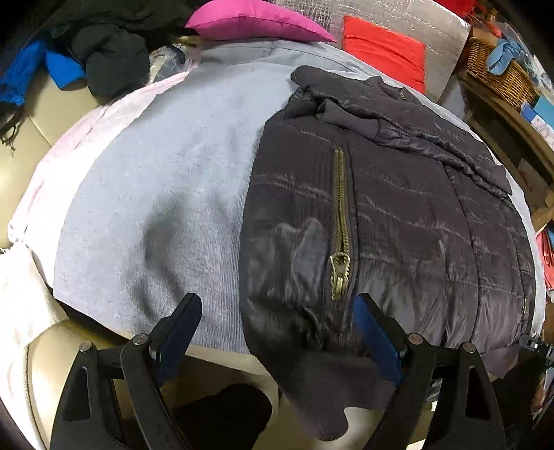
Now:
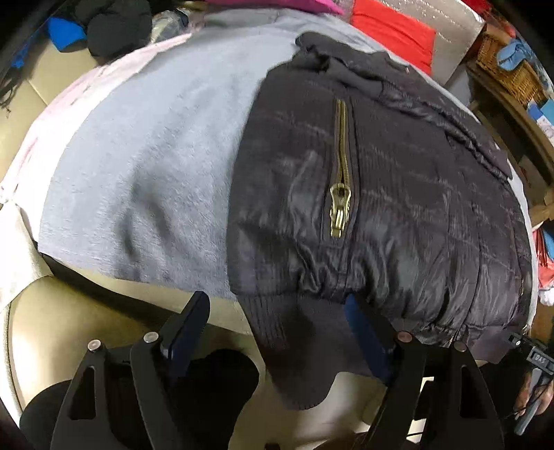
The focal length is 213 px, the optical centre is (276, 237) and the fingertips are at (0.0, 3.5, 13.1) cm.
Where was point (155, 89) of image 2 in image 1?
[157, 139]
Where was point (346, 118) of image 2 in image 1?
[344, 172]
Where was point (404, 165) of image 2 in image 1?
[401, 217]
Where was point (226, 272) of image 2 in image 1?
[239, 333]
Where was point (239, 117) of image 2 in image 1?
[241, 178]
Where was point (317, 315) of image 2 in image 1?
[324, 363]
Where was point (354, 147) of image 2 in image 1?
[353, 205]
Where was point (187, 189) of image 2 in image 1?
[197, 256]
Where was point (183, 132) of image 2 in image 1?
[187, 195]
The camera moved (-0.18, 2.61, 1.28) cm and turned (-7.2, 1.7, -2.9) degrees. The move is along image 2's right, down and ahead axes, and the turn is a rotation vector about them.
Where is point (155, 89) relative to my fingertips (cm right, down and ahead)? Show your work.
Same point in image 1: (157, 139)
Lens distortion: too large to triangulate
Estimated depth ≈ 17.8 cm
Right of the camera ≈ -14.4 cm
Down from the camera ≈ -17.7 cm
From the fingertips = (right, down, depth) - fingertips = (-14.4, -17.7, 17.8) - (0.0, 3.5, 13.1) = (-14.4, -21.2, 4.7) cm
Is that point where the fingertips would close? no
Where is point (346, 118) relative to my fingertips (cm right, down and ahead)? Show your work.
Same point in image 1: (344, 172)
Lens distortion: too large to triangulate
Estimated depth ≈ 15.4 cm
Right of the camera ≈ 6.0 cm
Down from the camera ≈ -10.2 cm
From the fingertips = (right, down, depth) - fingertips = (6.0, -10.2, 15.4) - (0.0, 3.5, 13.1) = (6.0, -13.7, 2.3) cm
Is that point where the fingertips would close? no
